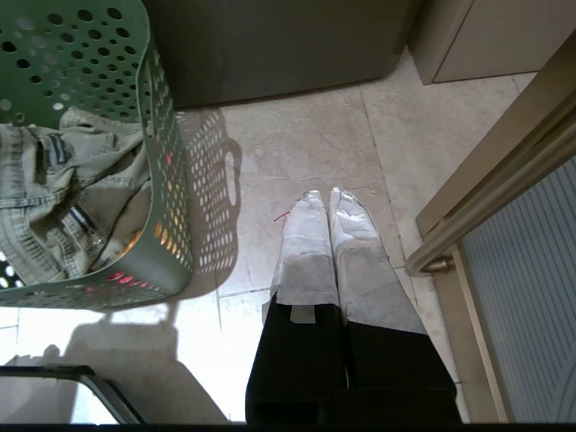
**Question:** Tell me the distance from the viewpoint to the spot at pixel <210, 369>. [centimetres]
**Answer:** 60.9

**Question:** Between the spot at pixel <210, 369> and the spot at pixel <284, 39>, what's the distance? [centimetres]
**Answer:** 55.0

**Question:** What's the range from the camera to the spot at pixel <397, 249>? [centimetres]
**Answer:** 68.0

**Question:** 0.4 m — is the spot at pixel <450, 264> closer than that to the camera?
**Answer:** Nope

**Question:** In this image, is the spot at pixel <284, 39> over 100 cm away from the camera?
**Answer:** Nope

